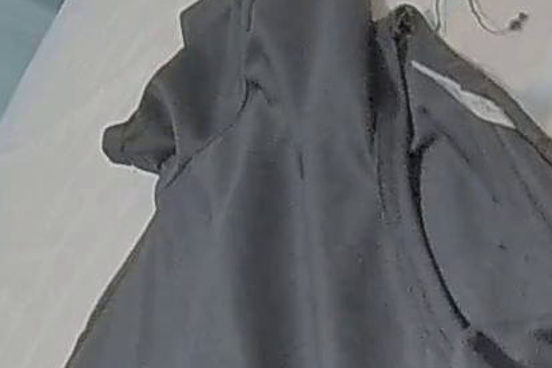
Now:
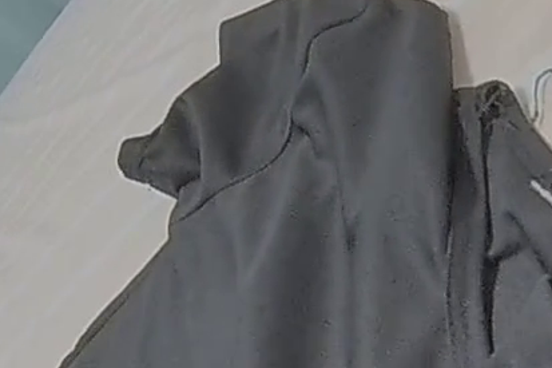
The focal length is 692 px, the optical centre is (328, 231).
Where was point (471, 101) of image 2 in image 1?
[386, 27]
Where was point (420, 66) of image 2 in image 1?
[343, 8]
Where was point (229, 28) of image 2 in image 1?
[187, 16]
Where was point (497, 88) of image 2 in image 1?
[405, 10]
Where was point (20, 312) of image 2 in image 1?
[35, 313]
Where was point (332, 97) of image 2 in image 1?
[273, 49]
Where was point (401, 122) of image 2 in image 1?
[331, 57]
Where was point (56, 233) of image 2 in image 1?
[59, 235]
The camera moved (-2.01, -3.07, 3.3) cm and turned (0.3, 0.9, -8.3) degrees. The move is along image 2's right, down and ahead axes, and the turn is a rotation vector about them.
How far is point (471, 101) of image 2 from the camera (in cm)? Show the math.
In image 1: (386, 27)
Lens distortion: small
Corrected for the turn = (386, 27) rotated by (-0.3, -0.9, 8.3) degrees = (404, 41)
Shift in x = 404 - 471 = -67 px
Pixels from centre = 404 - 328 = 76 px
Depth = (focal length · move right - pixels from centre · move ahead) / shift = (692 · (-2.01) - 76 · 3.3) / (-67) = (-1390.92 - 250.8) / (-67) = -1641.72 / (-67) = 24.5 cm
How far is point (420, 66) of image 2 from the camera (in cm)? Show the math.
In image 1: (343, 8)
Lens distortion: too large to triangulate
Depth ≈ 25.9 cm
